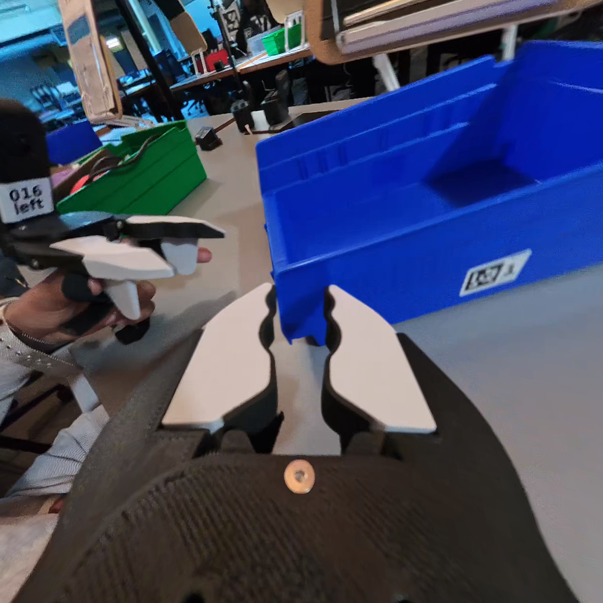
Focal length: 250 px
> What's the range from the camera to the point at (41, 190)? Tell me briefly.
The point at (41, 190) lies at roughly 8 inches from the camera.
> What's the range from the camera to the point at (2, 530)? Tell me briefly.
The point at (2, 530) lies at roughly 8 inches from the camera.
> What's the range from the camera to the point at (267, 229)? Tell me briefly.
The point at (267, 229) lies at roughly 9 inches from the camera.
